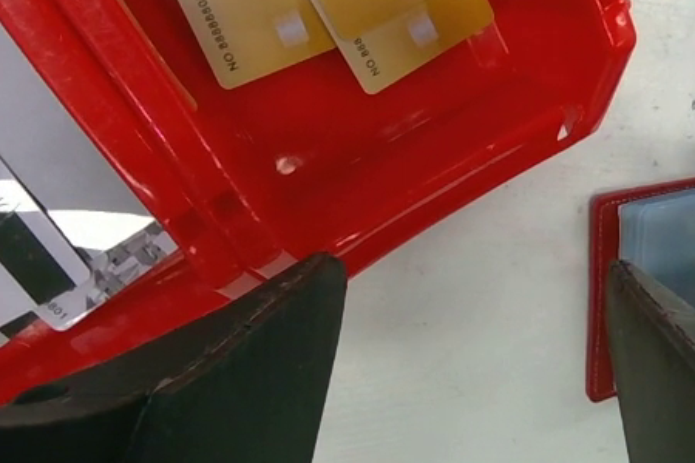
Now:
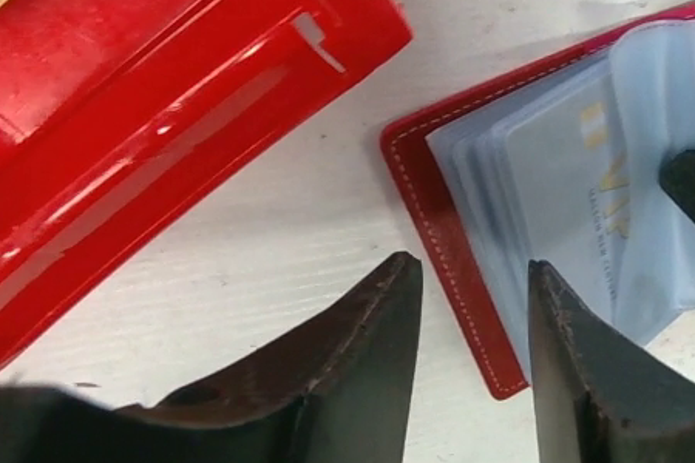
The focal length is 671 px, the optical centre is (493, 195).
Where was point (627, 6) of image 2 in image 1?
[682, 137]
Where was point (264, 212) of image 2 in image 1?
[460, 229]
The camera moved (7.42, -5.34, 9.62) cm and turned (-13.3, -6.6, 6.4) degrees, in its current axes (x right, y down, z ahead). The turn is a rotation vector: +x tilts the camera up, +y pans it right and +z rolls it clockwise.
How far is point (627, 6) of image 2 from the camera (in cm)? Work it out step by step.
Same point in image 1: (682, 137)
Lens distortion: small
Without the rotation = (682, 137) rotated by (13.3, 6.6, -6.4) degrees = (764, -60)
Disparity in x = 764 - 627 = 137 px
Pixels from centre = 764 - 493 = 271 px
Depth = (focal length * move right - pixels from centre * move ahead) / disparity = (671 * 7.42 - 271 * 9.62) / 137 = (4978.82 - 2607.02) / 137 = 2371.8 / 137 = 17.3 cm
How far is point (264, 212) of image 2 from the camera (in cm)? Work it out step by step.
Same point in image 1: (460, 229)
Lens distortion: small
Without the rotation = (460, 229) rotated by (13.3, 6.6, -6.4) degrees = (533, 71)
Disparity in x = 533 - 264 = 269 px
Pixels from centre = 533 - 493 = 40 px
Depth = (focal length * move right - pixels from centre * move ahead) / disparity = (671 * 7.42 - 40 * 9.62) / 269 = (4978.82 - 384.8) / 269 = 4594.02 / 269 = 17.1 cm
